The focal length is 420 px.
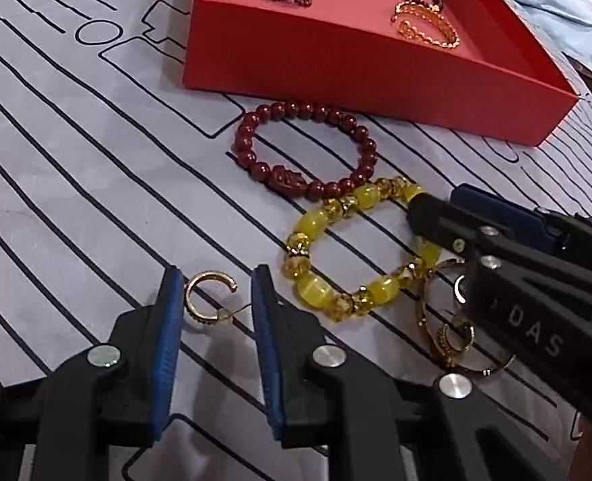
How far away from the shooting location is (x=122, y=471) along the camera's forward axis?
0.346 feet

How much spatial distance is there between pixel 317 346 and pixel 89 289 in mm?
82

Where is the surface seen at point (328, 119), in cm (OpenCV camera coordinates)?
(1.7, -5.9, 19.9)

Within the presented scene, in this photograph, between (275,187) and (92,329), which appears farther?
(275,187)

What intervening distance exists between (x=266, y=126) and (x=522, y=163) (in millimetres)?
174

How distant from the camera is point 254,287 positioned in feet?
0.39

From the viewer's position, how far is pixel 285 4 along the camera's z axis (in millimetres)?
242

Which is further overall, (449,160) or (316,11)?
(316,11)

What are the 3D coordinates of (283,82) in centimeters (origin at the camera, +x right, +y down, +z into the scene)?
(-0.4, -7.2, 18.1)

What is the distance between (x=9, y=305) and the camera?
11.4cm

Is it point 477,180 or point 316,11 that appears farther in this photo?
point 316,11

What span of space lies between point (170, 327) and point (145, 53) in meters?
0.15

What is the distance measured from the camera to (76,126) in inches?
5.99

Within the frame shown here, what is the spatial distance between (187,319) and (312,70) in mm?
119

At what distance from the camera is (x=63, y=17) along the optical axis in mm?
178

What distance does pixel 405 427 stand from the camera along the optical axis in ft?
0.24

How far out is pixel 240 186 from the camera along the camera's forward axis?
167 mm

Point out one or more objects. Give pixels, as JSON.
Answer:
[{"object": "small gold hoop", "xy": [210, 298]}]
